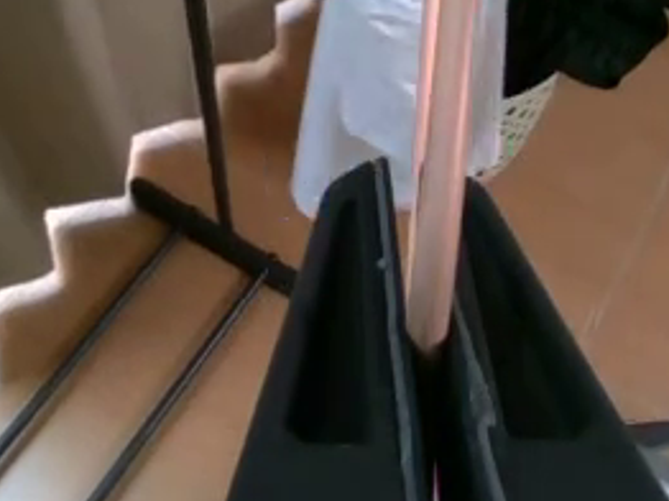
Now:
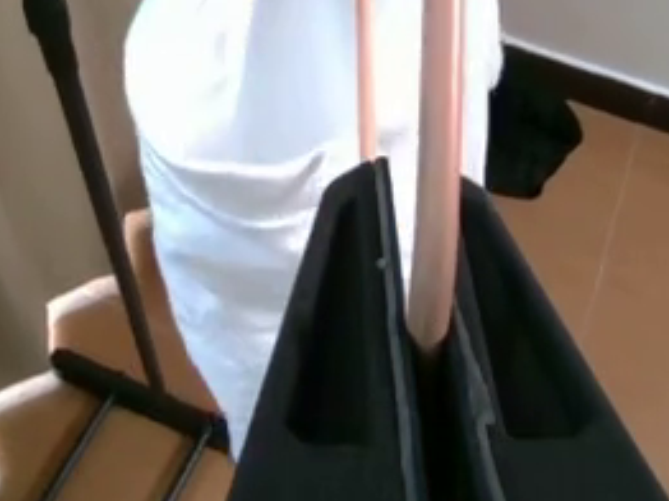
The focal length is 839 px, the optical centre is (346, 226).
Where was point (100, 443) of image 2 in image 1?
[167, 267]
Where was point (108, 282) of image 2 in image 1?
[194, 125]
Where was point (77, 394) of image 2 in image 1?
[150, 222]
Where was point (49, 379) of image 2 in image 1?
[125, 203]
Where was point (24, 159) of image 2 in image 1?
out of view
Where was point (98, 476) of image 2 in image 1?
[161, 295]
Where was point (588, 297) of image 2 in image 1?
[649, 199]
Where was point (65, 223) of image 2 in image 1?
[156, 55]
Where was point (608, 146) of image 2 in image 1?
out of view
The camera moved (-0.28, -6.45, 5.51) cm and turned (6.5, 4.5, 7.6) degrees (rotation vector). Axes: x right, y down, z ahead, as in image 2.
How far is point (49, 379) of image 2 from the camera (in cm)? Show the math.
In image 1: (125, 203)
Lens distortion: small
Corrected for the turn = (125, 203) rotated by (-6.5, -4.5, -7.6) degrees = (57, 334)
Parallax in y = 334 - 379 = -45 px
Pixels from centre = 334 - 226 = 108 px
Depth = (focal length * move down - pixels from centre * move ahead) / parallax = (839 * (-6.45) - 108 * 5.51) / (-45) = (-5411.55 - 595.08) / (-45) = -6006.63 / (-45) = 133.5 cm
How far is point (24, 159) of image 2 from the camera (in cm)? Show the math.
In image 1: out of view, so can't triangulate
Depth by eye ~ 108.0 cm
